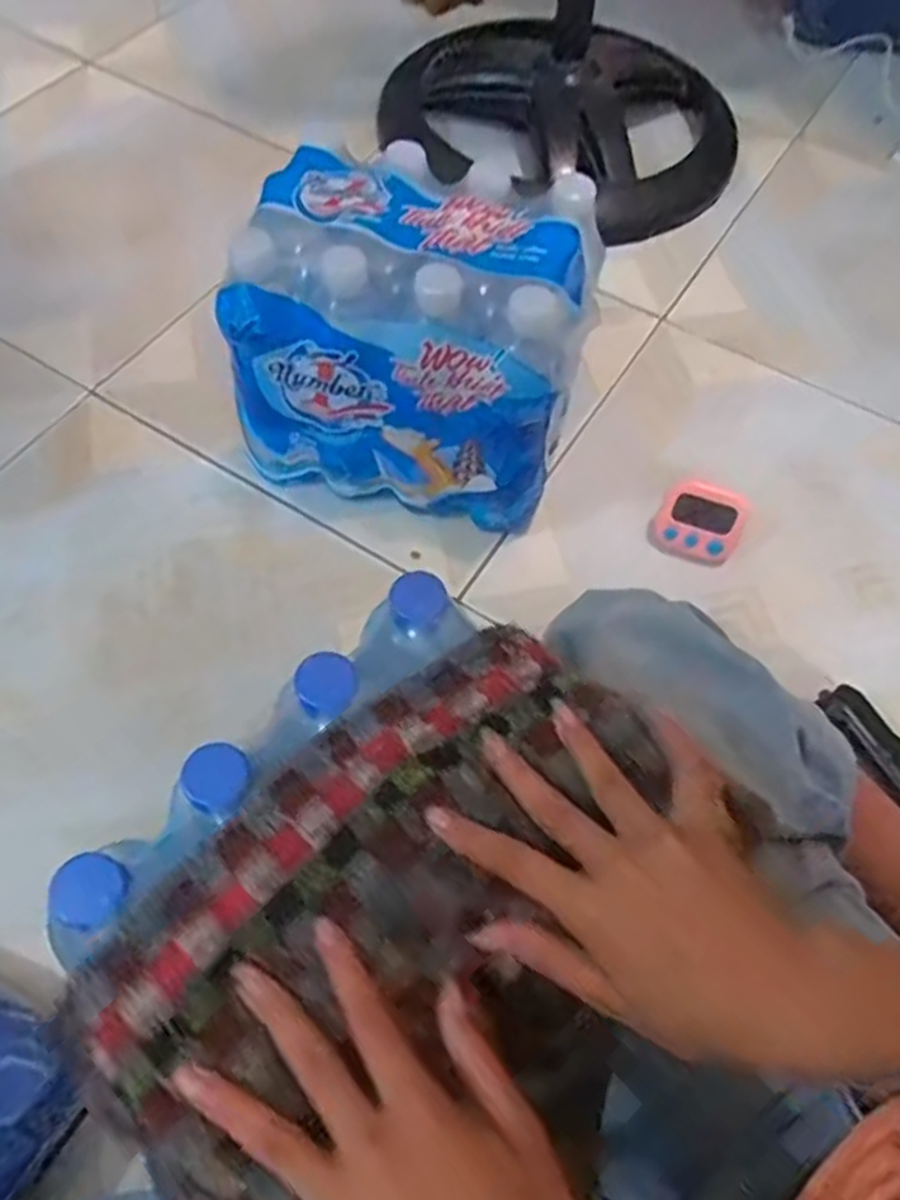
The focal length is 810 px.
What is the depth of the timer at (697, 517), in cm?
66.9
